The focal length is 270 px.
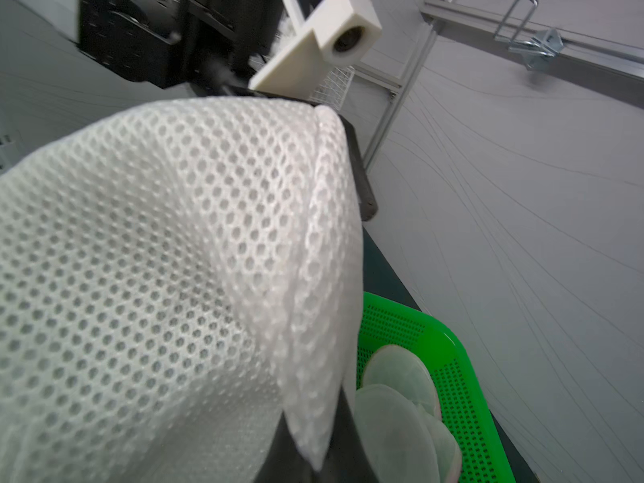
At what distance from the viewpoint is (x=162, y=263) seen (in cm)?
8.0

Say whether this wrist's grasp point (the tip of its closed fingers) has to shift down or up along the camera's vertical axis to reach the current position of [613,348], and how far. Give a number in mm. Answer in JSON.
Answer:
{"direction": "down", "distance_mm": 110}

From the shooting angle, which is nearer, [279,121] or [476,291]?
[279,121]

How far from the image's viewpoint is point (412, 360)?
0.533m

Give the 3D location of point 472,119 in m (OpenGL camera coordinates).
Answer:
(0.344, 0.261, -0.630)

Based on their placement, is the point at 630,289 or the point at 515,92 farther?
the point at 515,92

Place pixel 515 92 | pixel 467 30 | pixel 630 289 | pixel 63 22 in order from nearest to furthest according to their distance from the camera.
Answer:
pixel 63 22 < pixel 630 289 < pixel 515 92 < pixel 467 30

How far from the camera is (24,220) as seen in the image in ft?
0.231

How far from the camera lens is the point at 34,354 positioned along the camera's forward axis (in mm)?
66

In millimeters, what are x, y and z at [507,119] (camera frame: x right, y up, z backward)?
(382, 235, -571)

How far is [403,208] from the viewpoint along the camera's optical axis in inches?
30.95

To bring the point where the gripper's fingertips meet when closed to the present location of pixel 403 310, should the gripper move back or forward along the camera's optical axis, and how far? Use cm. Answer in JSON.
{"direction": "forward", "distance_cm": 44.0}

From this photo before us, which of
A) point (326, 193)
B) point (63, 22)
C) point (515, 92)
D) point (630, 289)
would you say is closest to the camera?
point (326, 193)

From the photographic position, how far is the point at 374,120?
80.3 cm

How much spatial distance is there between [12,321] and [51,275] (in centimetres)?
1.2

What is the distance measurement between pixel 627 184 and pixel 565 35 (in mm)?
252

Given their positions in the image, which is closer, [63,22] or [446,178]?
[63,22]

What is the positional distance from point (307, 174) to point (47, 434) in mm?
85

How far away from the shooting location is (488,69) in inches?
23.68

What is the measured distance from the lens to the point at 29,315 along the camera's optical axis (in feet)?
0.220

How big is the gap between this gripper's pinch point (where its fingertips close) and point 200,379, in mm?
38

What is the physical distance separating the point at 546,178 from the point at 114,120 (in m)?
0.655

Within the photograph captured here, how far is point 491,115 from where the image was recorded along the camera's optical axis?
598 millimetres

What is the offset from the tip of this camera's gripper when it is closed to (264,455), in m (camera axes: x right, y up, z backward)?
(-0.019, -0.026, -0.006)

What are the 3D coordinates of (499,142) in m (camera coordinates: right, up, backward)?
(0.373, 0.196, -0.583)

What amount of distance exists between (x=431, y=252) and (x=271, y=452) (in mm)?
710
